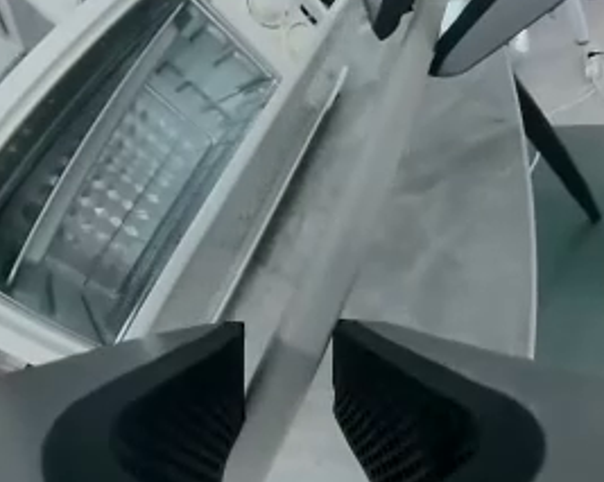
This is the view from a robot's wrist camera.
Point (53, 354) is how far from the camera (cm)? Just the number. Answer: 21.8
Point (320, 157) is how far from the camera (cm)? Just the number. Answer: 37.1
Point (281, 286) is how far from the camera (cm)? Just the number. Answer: 31.5
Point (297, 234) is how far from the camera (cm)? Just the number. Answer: 33.4
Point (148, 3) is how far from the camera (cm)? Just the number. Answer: 23.3
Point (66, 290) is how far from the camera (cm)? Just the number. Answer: 35.0
